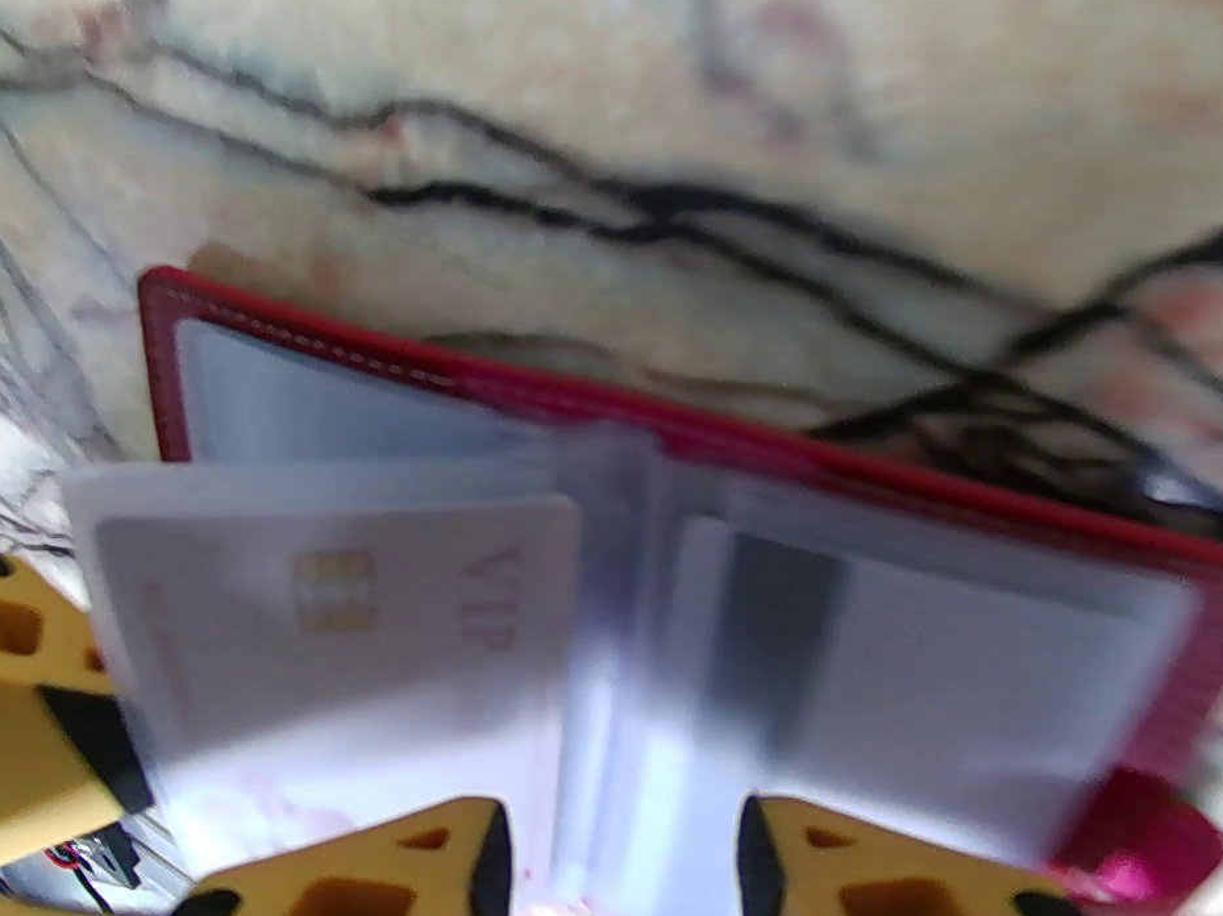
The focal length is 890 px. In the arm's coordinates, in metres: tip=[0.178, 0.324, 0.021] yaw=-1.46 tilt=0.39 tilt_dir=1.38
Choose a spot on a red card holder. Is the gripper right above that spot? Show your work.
Red card holder: at (1139, 850)
Spot straight below the gripper: (690, 692)
Error right in the picture ≈ 0.065 m
Error up in the picture ≈ -0.020 m
Picture right, in the arm's axes = (cos(yaw), sin(yaw)) = (cos(-1.46), sin(-1.46)) = (0.111, -0.994)
Picture up, in the arm's axes = (-sin(yaw), cos(yaw)) = (0.994, 0.111)
Move = error right × picture right + error up × picture up = 0.065 × (0.111, -0.994) + (-0.020) × (0.994, 0.111) = (-0.013, -0.067) m
Target = tip + move = (0.178, 0.324) + (-0.013, -0.067) = (0.165, 0.257) m
Distance to move = √((-0.013)² + (-0.067)²) = 0.068 m
Lined up (within 0.02 m)? 0.068 ≥ 0.02, so no
